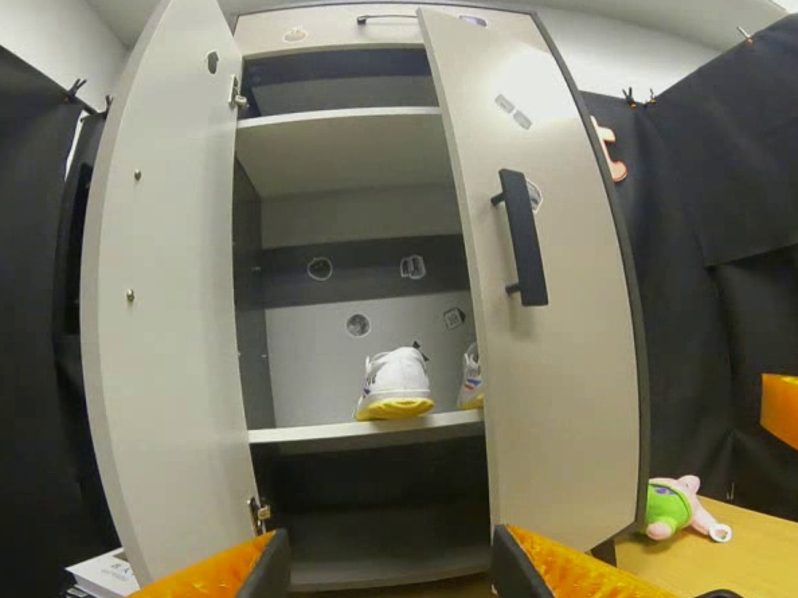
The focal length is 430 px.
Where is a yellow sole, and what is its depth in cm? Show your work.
Pixel: (392, 407)
Endpoints: (356, 412), (433, 405)
Size in the image = √((433 − 356)² + (412 − 405)²) = 77 px
True size ≈ 8.0 cm
Depth = focal length × true size ÷ size in the image = 430 × 8.0 ÷ 77 = 44.7 cm
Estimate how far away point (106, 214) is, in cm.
18.7
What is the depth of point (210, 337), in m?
0.355
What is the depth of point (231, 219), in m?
0.478
